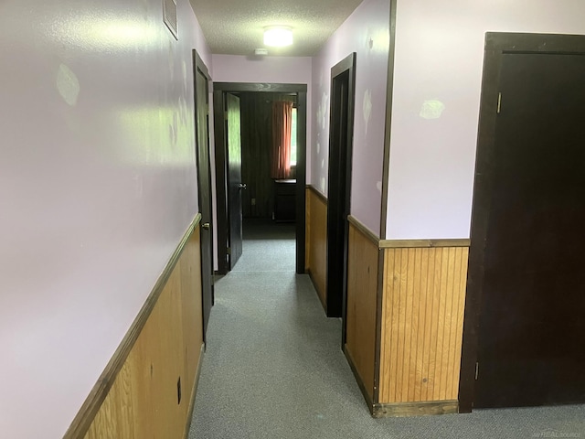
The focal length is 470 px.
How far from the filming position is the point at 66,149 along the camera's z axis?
858mm

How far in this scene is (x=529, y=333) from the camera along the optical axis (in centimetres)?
256

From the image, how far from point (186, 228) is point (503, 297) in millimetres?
1756

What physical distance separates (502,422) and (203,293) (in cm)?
202

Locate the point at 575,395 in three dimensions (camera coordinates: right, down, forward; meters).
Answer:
(1.62, 1.01, 2.66)

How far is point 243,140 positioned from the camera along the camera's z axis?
25.8 feet

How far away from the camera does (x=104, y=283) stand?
1.06 meters

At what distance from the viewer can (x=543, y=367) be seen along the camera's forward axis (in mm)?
2615

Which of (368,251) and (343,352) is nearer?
(368,251)

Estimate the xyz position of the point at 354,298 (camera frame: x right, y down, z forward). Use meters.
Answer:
(0.40, 0.52, 3.05)

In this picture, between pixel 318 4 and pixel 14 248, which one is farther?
pixel 318 4

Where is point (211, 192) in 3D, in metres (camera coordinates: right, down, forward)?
(-0.82, -0.27, 4.73)

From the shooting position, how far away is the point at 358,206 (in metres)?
2.94

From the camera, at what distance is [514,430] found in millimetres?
2434

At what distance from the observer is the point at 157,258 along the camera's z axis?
5.51ft

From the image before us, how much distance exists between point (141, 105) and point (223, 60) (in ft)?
11.3

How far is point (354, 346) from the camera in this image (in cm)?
305

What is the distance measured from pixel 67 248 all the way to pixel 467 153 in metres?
2.03

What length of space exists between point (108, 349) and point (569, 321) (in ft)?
8.10

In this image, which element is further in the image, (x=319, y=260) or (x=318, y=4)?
(x=319, y=260)

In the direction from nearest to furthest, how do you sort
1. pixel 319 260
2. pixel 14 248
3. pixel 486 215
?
1. pixel 14 248
2. pixel 486 215
3. pixel 319 260

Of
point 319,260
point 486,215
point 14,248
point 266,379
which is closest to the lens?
point 14,248

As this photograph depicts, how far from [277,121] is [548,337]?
5805mm
